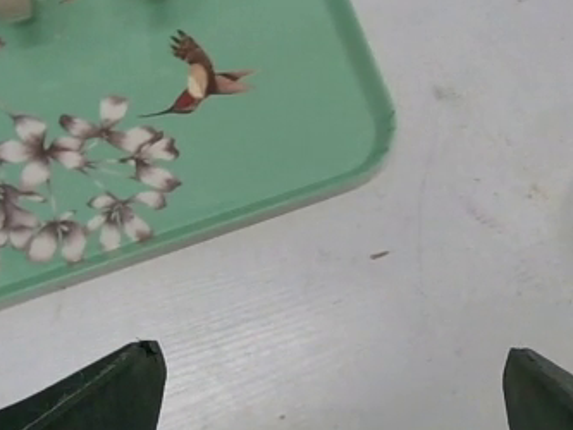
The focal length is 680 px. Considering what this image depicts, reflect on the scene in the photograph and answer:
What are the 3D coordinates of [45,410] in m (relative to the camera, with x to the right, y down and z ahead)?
(-0.037, 0.030, 0.105)

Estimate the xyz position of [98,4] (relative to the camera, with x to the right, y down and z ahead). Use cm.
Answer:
(-12.3, -13.8, 47.7)

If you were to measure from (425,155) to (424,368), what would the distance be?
0.148 metres

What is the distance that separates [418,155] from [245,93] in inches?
4.94

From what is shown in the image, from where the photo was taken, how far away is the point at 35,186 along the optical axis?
441 millimetres

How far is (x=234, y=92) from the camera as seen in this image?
0.469 m

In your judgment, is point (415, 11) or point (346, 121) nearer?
point (346, 121)

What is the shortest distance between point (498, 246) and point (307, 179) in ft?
0.457

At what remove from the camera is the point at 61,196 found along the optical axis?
1.446ft

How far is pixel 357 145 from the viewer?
466mm

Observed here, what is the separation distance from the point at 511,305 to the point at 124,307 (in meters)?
0.254

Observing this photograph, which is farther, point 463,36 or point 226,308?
point 463,36

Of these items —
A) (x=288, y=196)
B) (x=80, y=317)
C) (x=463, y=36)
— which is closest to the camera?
(x=80, y=317)

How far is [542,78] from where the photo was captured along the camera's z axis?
0.495 m

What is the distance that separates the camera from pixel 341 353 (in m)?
0.430

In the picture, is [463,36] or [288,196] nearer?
[288,196]

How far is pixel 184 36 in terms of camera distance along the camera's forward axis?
1.562ft

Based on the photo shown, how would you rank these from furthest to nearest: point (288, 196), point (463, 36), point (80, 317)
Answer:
point (463, 36)
point (288, 196)
point (80, 317)

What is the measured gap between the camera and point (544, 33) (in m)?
0.505

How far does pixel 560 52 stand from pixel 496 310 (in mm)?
205

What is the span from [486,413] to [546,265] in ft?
0.367

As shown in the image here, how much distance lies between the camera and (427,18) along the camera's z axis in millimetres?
500

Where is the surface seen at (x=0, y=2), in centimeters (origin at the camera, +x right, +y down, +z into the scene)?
(-16.1, -11.9, 41.3)
